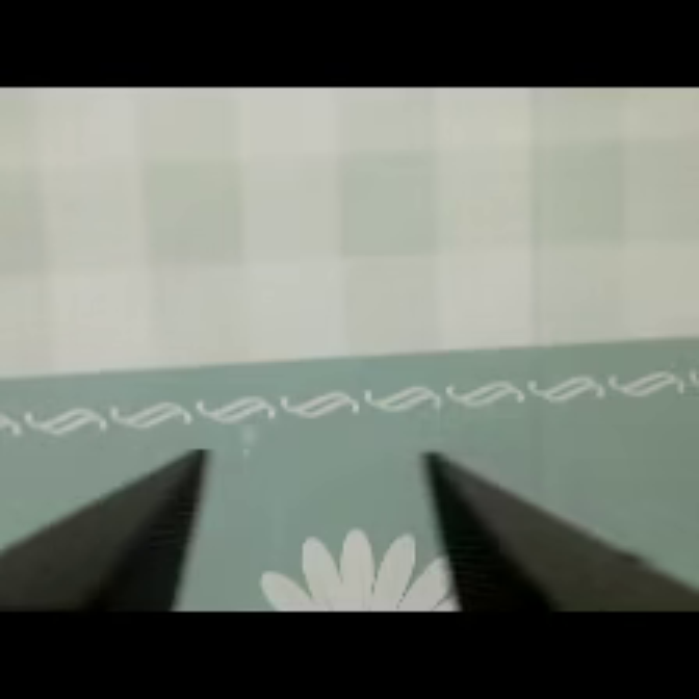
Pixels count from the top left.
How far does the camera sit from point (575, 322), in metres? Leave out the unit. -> 0.318
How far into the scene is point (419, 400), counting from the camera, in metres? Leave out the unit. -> 0.318
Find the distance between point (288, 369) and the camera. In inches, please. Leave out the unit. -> 12.3
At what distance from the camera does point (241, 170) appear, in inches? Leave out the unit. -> 11.9
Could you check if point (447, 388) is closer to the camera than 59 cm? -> Yes.
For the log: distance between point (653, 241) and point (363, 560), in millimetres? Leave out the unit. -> 183
